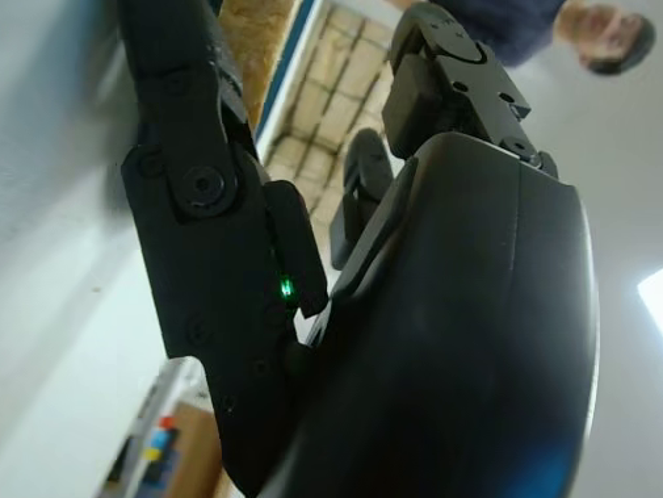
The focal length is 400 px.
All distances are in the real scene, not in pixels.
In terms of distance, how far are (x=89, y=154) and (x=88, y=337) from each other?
10.2 centimetres

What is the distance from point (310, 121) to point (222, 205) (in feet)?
10.52

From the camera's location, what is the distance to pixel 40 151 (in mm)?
76

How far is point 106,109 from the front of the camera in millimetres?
95

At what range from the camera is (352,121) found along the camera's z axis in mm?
3088

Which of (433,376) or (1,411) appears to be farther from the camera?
(1,411)

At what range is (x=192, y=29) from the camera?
0.249 feet

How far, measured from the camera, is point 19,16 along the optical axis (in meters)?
0.06

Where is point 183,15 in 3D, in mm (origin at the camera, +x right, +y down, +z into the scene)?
(-30, -47, 75)

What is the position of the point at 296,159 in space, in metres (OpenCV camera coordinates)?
(-0.293, -0.736, 3.210)

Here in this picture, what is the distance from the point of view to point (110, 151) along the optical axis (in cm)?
10.7

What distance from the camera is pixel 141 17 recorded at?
7.2 cm

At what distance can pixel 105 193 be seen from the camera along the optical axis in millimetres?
116

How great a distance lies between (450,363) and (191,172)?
5.6cm

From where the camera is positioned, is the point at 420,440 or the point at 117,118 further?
the point at 117,118

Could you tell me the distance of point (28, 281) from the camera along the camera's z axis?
9.5cm

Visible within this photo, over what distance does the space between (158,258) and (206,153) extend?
0.02m

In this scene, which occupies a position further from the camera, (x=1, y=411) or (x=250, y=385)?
(x=1, y=411)

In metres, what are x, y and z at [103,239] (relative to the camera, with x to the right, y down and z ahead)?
(-0.077, -0.003, 0.131)
